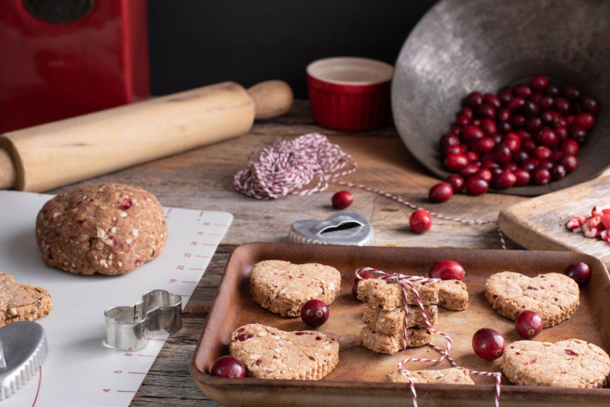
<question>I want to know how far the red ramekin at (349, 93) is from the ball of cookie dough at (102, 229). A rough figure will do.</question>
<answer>37 cm</answer>
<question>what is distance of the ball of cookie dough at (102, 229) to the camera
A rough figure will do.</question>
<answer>81 cm</answer>
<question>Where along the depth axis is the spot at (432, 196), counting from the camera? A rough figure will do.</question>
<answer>95 cm</answer>
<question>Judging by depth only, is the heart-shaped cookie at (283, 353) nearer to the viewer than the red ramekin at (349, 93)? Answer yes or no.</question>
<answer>yes</answer>
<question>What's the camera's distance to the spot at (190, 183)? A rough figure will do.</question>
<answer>99 cm</answer>
